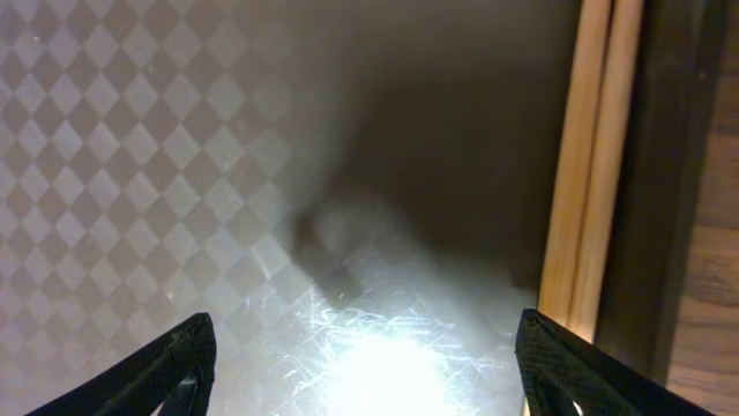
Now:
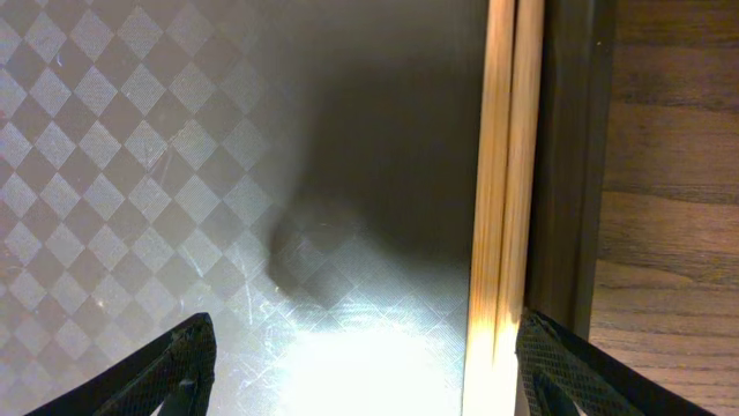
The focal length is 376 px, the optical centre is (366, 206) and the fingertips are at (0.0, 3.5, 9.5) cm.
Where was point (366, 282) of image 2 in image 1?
[431, 297]
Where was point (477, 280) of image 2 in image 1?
[546, 305]
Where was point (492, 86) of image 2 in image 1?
[578, 102]
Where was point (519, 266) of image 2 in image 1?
[592, 295]
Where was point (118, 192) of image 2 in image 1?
[194, 192]
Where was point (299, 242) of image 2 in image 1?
[368, 252]
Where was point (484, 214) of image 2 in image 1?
[559, 235]
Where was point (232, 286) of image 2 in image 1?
[297, 289]
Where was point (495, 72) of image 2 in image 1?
[582, 89]
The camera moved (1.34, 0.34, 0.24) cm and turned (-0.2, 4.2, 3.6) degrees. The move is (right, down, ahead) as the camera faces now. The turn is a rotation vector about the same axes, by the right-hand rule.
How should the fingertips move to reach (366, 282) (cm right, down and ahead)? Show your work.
Same point in image 1: (431, 297)
Lens distortion: small
Corrected for the turn = (431, 297) rotated by (0.2, -4.2, -3.6) degrees = (408, 291)
Parallax in x = 408 - 366 = 42 px
Pixels from centre = 408 - 366 = 42 px
Depth = (focal length * move right - pixels from centre * move ahead) / parallax = (376 * 1.34 - 42 * 0.24) / 42 = (503.84 - 10.08) / 42 = 493.76 / 42 = 11.8 cm
Right of the camera = (x - centre x) * depth / focal length = (366 - 366) * 11.8 / 376 = 0.0 cm
Down from the camera = (y - centre y) * depth / focal length = (282 - 206) * 11.8 / 376 = 2.4 cm
Offset = (right, down, depth) - fingertips = (0.0, 2.4, 11.8) - (0.0, 3.5, 9.5) = (0.0, -1.1, 2.3) cm
Would closing now pinch that exact spot? no
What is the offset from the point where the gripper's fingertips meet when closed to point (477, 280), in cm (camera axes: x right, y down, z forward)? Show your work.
Same point in image 1: (546, 305)
Lens distortion: small
Corrected for the turn = (546, 305) rotated by (0.2, -4.2, -3.6) degrees = (519, 290)
Parallax in x = 519 - 477 = 42 px
Pixels from centre = 519 - 366 = 153 px
Depth = (focal length * move right - pixels from centre * move ahead) / parallax = (376 * 1.34 - 153 * 0.24) / 42 = (503.84 - 36.72) / 42 = 467.12 / 42 = 11.1 cm
Right of the camera = (x - centre x) * depth / focal length = (477 - 366) * 11.1 / 376 = 3.3 cm
Down from the camera = (y - centre y) * depth / focal length = (280 - 206) * 11.1 / 376 = 2.2 cm
Offset = (right, down, depth) - fingertips = (3.3, 2.2, 11.1) - (0.0, 3.5, 9.5) = (3.3, -1.3, 1.6) cm
Would closing now pinch that exact spot? no
